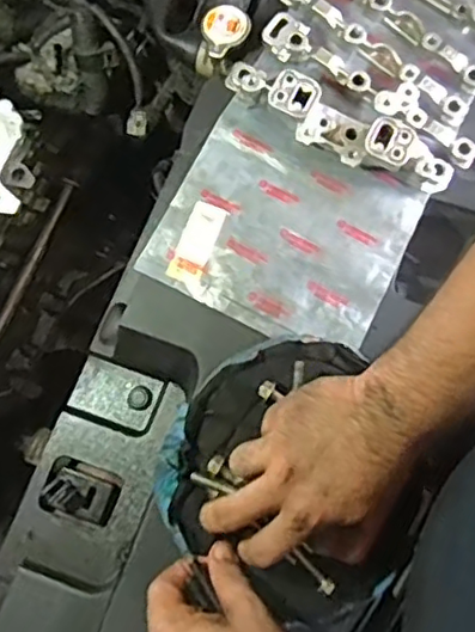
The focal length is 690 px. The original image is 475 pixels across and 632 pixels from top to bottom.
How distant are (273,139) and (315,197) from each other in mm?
60

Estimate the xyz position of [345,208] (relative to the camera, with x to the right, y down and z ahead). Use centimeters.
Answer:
(8.7, -8.8, 54.9)

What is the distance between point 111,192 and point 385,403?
1.977 ft

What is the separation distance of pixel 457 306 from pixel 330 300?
6.13 inches

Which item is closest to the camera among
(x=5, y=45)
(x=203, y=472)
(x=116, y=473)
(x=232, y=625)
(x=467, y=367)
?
(x=467, y=367)

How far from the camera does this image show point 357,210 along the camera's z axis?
1.804ft

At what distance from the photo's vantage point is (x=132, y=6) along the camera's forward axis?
744 millimetres

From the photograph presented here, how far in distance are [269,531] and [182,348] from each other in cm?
14.8

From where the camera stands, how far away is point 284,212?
0.552 m

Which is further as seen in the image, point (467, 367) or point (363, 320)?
point (363, 320)

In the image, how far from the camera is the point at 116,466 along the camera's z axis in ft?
1.889

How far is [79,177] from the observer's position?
2.960 feet

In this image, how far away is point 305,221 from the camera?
55.1cm

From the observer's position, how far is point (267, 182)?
55.5 centimetres

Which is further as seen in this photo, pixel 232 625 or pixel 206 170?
pixel 206 170

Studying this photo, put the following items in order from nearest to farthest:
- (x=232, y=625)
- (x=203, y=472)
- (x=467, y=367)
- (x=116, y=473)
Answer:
1. (x=467, y=367)
2. (x=232, y=625)
3. (x=203, y=472)
4. (x=116, y=473)

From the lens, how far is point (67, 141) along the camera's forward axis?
89.7 cm

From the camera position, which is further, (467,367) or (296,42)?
(296,42)

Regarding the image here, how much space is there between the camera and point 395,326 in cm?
54.5

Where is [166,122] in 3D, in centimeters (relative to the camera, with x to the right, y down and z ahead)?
(-9.7, -26.5, 92.9)

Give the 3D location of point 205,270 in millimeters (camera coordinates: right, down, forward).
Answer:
(-24, -37, 548)

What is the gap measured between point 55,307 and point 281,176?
548mm

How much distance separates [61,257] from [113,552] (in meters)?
0.480
